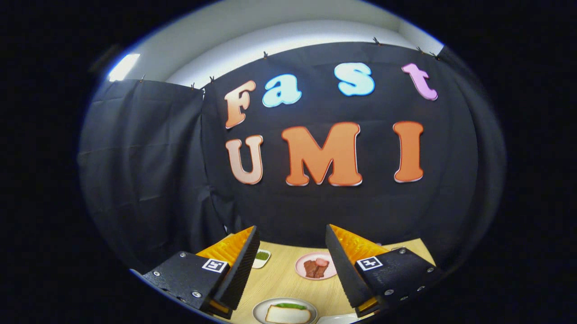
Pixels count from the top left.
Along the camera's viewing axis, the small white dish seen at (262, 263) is 51 cm out.
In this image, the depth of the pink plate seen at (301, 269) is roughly 47 cm.
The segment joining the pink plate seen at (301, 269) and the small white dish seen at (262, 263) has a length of 17 cm.
